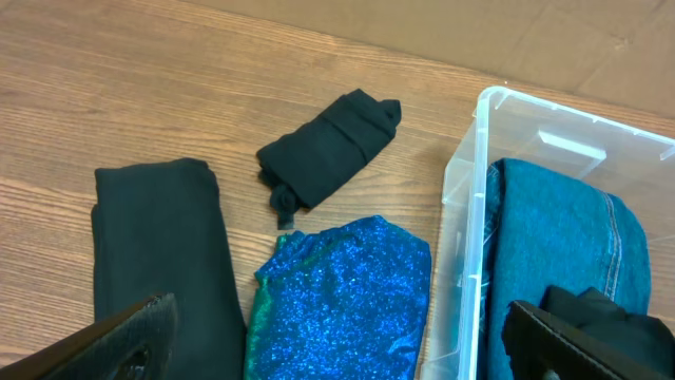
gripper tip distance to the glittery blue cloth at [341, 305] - 23.6cm
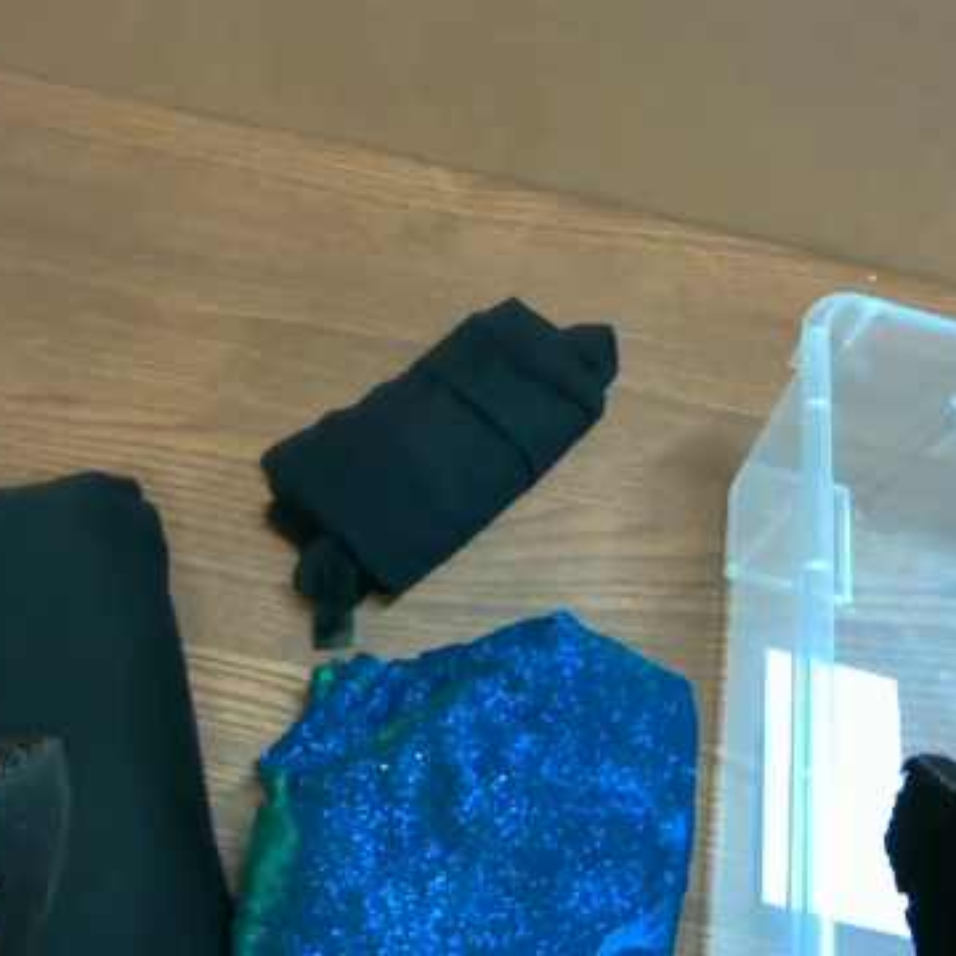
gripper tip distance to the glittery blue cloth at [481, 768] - 25.2cm
